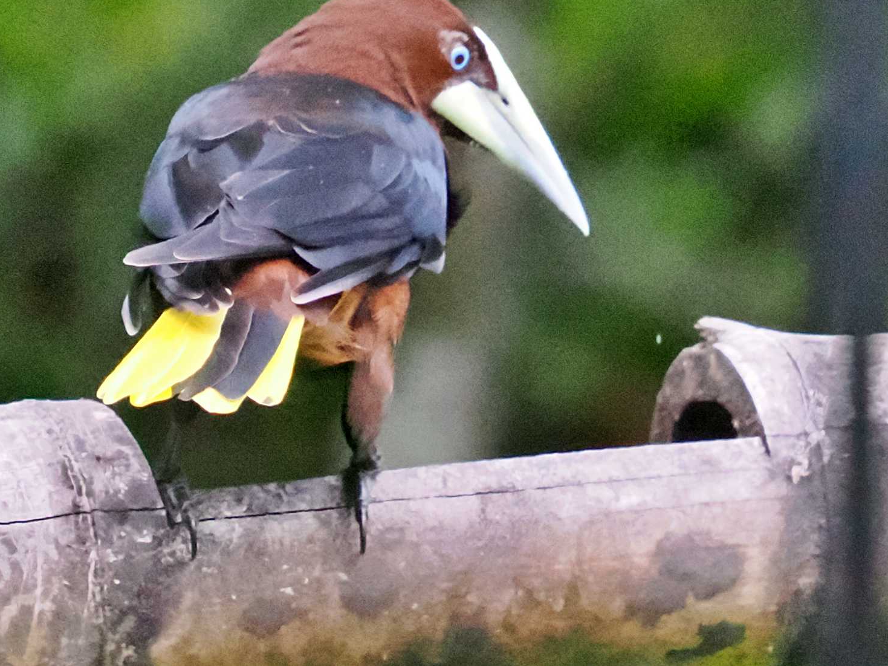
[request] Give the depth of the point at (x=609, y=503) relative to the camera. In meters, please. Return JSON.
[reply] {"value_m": 0.679}
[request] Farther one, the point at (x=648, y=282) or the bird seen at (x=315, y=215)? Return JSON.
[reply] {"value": "point at (x=648, y=282)"}
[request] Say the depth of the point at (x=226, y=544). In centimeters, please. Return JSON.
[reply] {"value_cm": 65.4}
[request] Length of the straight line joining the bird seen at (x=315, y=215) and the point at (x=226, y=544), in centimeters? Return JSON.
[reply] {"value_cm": 11.7}
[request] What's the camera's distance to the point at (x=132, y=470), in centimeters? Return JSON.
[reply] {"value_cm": 66.1}
